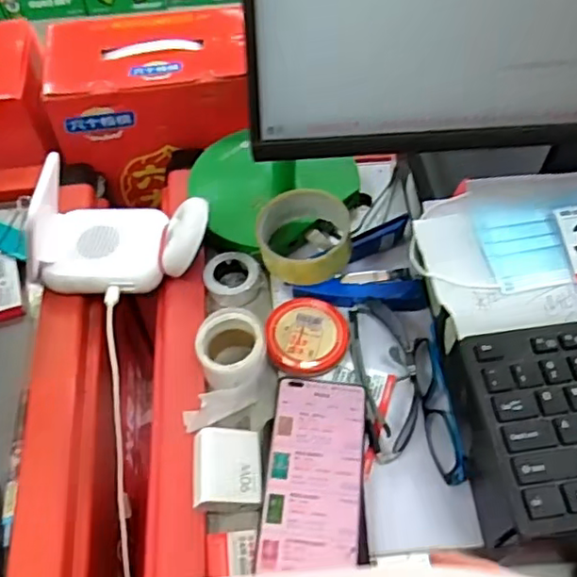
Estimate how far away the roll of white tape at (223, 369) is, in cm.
50.7
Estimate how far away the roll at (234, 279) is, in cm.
58.5
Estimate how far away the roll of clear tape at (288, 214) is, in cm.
55.6
